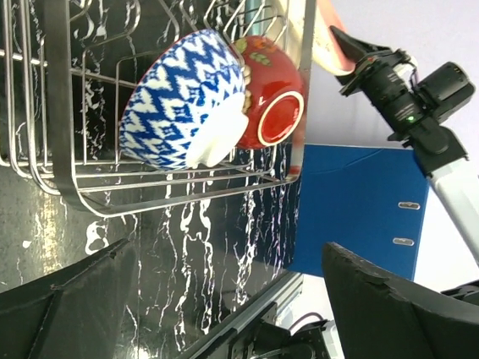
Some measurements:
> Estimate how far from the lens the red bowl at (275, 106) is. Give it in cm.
Roughly 30.9cm from the viewpoint.
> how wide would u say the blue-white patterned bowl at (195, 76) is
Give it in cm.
Best guess: 8.2cm.
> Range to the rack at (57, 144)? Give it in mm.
137mm or so.
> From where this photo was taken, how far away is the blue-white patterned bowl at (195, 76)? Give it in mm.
Estimated at 210mm.
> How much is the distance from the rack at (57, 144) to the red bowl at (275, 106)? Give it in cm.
It's about 21.7cm.
